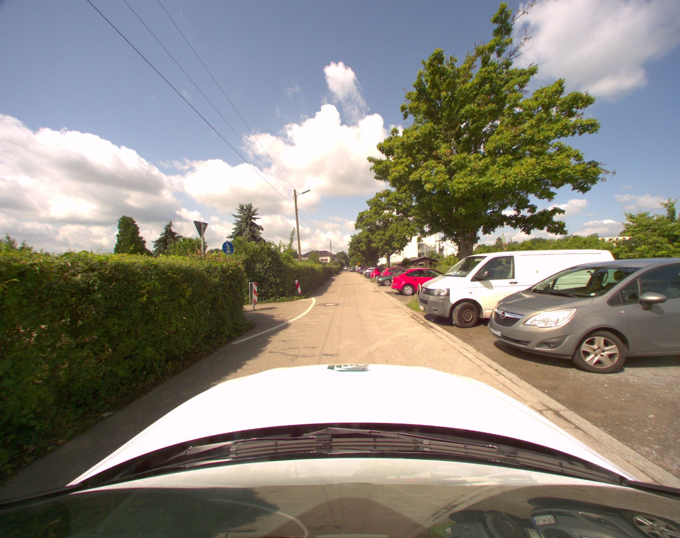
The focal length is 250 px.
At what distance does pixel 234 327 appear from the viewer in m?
5.99

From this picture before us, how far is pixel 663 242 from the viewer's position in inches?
495

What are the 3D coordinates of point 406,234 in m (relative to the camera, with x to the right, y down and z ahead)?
(5.88, -3.05, 24.10)

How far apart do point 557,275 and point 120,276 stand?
720 cm

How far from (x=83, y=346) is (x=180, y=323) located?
1.22 metres

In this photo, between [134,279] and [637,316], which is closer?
[134,279]

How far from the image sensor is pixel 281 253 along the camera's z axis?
12.8 meters

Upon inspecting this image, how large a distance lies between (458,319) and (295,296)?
829 centimetres

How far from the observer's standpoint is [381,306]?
32.6 ft

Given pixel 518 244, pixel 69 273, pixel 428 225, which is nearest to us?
pixel 69 273

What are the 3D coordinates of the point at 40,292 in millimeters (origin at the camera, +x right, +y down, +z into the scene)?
(-2639, 216, 2210)

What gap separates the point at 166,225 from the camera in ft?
130

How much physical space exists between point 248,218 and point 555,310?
4497 cm

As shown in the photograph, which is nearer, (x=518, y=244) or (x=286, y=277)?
(x=286, y=277)

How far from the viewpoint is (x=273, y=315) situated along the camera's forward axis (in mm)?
8344

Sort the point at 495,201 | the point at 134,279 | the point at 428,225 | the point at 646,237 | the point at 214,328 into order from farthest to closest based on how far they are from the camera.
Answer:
the point at 646,237
the point at 428,225
the point at 495,201
the point at 214,328
the point at 134,279

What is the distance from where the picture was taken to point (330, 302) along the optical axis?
11459 mm

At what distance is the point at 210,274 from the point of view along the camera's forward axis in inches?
199

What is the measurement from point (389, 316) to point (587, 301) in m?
4.91

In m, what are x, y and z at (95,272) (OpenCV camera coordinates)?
(-2.77, 0.06, 2.83)

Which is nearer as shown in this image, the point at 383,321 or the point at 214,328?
the point at 214,328

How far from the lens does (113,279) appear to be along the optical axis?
2.99 m

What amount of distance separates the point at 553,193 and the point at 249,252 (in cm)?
1128
